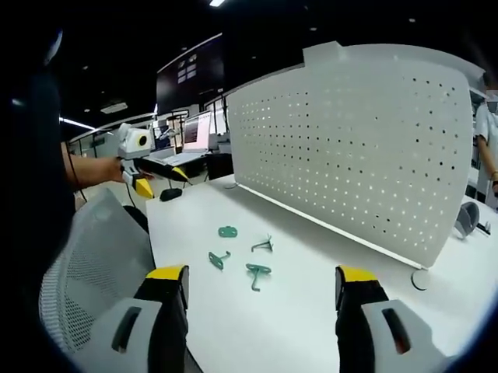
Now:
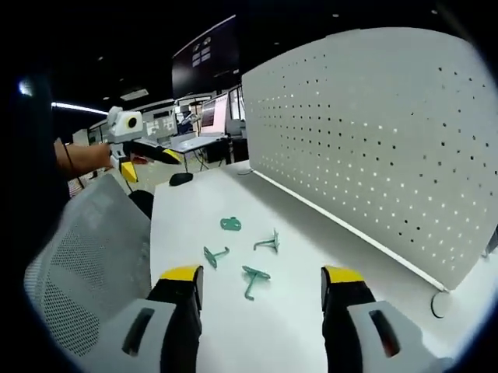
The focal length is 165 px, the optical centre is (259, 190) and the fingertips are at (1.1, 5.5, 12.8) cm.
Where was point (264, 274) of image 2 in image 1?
[266, 269]
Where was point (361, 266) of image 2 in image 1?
[344, 257]
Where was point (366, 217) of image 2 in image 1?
[343, 216]
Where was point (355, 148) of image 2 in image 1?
[333, 160]
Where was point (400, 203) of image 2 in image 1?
[370, 202]
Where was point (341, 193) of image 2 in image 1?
[320, 198]
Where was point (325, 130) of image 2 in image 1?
[305, 146]
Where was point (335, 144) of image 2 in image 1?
[314, 158]
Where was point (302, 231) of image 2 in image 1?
[289, 233]
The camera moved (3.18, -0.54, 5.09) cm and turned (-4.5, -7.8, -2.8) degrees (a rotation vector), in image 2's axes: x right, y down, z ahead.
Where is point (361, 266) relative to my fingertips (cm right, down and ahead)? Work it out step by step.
In image 1: (344, 257)
Lens distortion: too large to triangulate
Depth ≈ 20.5 cm
Right of the camera ≈ 16.3 cm
Down from the camera ≈ 12.2 cm
Offset = (right, down, depth) − fingertips = (16.3, 12.2, 20.5) − (1.1, 5.5, 12.8) = (15.2, 6.7, 7.7) cm
Between the fingers? no
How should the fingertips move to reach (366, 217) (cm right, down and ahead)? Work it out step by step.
In image 1: (343, 216)
Lens distortion: too large to triangulate
Depth ≈ 24.9 cm
Right of the camera ≈ 19.3 cm
Down from the camera ≈ 4.8 cm
Offset = (right, down, depth) − fingertips = (19.3, 4.8, 24.9) − (1.1, 5.5, 12.8) = (18.2, -0.7, 12.1) cm
Between the fingers? no
